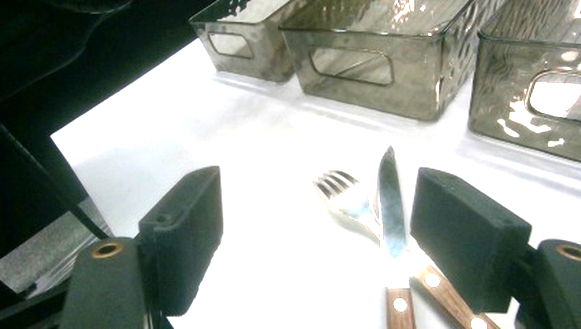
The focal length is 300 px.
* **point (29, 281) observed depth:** 113.9 centimetres
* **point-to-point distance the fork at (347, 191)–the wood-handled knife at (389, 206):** 3.1 centimetres
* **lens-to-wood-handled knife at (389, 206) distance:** 19.4 centimetres
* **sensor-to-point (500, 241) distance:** 6.6 centimetres
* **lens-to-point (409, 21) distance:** 36.5 centimetres
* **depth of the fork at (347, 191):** 21.1 centimetres
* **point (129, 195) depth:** 30.7 centimetres
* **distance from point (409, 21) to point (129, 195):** 38.0 centimetres
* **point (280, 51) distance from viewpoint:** 33.7 centimetres
